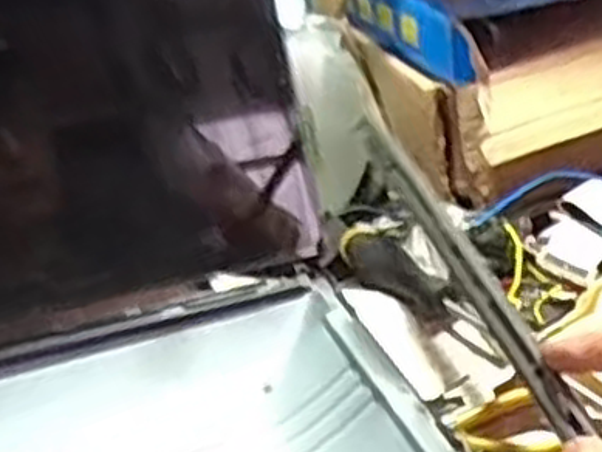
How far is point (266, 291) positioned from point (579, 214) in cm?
18.2

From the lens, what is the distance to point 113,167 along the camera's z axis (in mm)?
2180

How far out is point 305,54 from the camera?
26.41 inches

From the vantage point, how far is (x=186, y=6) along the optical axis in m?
2.19

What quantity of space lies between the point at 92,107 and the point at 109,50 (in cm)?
11.3

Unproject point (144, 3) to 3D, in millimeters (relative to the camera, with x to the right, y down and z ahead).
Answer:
(-275, -414, 2150)

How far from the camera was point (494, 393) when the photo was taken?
1.717 ft

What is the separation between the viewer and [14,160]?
1163 mm

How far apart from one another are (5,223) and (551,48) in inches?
26.57

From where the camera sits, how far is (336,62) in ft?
2.22

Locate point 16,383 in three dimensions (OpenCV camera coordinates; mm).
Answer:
(-137, 81, 559)

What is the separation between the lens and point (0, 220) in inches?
46.79

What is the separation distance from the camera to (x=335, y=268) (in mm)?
657

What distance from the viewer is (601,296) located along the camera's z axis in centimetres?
54.2

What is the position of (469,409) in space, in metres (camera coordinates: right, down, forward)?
(0.085, 0.094, 0.519)
